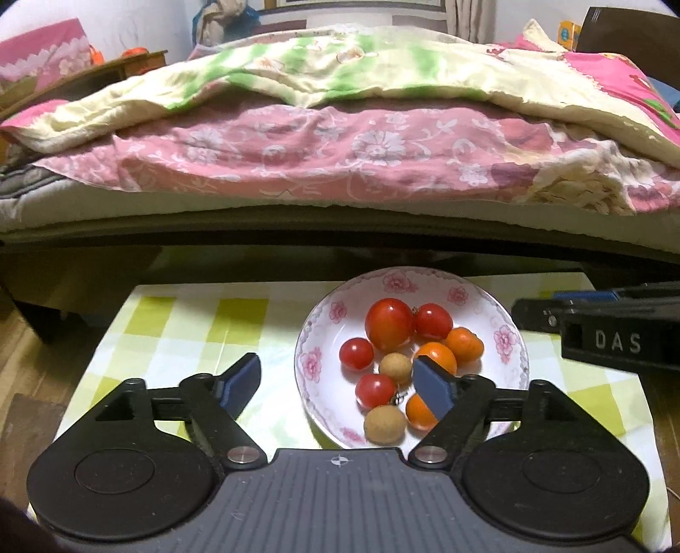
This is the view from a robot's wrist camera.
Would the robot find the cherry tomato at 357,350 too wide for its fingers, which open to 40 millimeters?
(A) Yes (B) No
B
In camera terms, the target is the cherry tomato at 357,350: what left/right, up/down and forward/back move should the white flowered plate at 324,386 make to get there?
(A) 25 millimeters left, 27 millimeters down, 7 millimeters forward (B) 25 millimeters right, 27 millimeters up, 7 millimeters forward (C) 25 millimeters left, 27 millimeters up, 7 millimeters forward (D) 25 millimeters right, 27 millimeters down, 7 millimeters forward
B
